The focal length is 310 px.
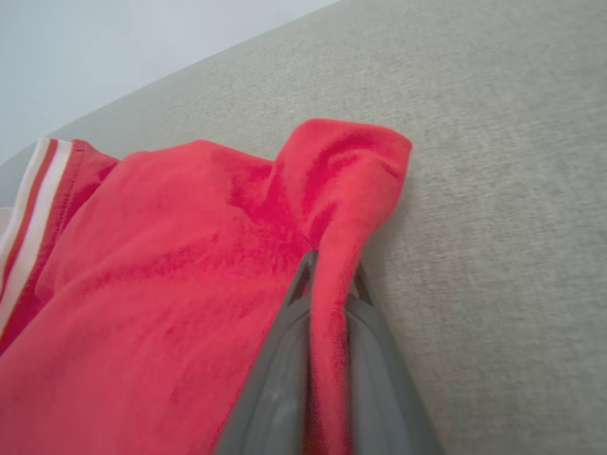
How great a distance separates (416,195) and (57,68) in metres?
0.75

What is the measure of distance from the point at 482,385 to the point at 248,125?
7.27 inches

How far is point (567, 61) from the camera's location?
0.12 meters

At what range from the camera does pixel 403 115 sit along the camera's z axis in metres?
0.15

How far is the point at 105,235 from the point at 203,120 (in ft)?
0.40

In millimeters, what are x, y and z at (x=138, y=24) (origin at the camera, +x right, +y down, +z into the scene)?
(-265, -327, 549)

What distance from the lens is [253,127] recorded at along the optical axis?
7.82 inches

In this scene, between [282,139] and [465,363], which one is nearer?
[465,363]

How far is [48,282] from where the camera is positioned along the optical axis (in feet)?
0.52

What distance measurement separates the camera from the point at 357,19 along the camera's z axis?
24.1 cm

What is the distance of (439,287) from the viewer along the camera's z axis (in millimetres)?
97

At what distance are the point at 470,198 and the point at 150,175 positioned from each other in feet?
0.44

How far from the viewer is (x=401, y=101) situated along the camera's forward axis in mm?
155

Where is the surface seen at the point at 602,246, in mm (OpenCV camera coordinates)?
(91, 5, 82)

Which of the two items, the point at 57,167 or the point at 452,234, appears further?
the point at 57,167

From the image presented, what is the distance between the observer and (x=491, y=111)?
127 mm

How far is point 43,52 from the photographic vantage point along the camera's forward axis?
60.4cm

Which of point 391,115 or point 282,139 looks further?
point 282,139

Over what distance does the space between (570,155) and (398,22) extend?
6.21 inches

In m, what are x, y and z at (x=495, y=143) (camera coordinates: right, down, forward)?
(0.077, -0.034, 0.117)

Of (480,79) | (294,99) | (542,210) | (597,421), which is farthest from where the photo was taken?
(294,99)

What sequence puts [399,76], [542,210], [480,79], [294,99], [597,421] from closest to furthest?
[597,421], [542,210], [480,79], [399,76], [294,99]

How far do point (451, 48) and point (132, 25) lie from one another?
1.878ft
